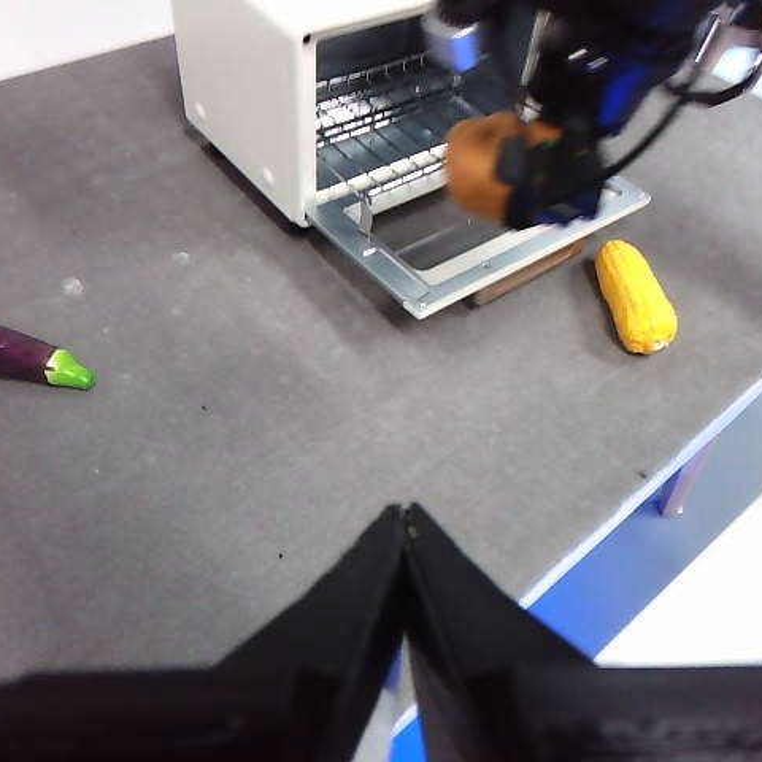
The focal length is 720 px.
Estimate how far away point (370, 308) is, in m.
0.622
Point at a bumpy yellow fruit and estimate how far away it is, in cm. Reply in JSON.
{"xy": [642, 310], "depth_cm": 59.7}
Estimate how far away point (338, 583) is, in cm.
9.7
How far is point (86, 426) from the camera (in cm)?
52.0
